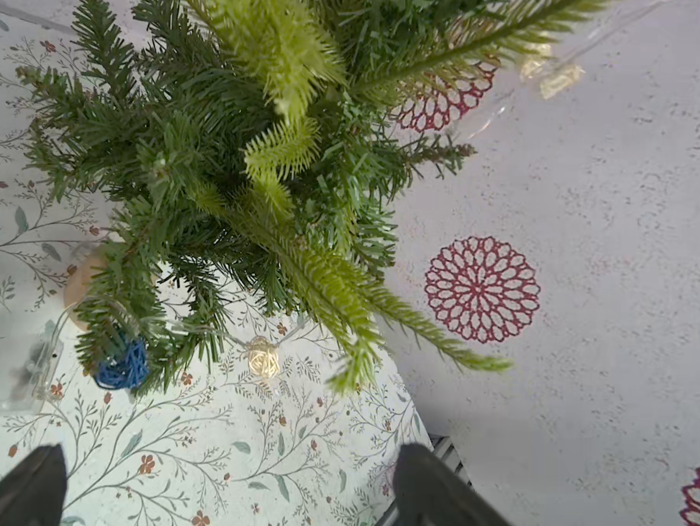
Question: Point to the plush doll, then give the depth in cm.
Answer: Not in view

Question: Find the blue ball. Give the pixel, then the depth in cm.
Answer: (122, 366), 17.4 cm

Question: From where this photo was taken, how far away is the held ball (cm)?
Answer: No held ball in view

Question: How far off is the lit cream ball from whoever took this picture (cm)?
Answer: 46.6 cm

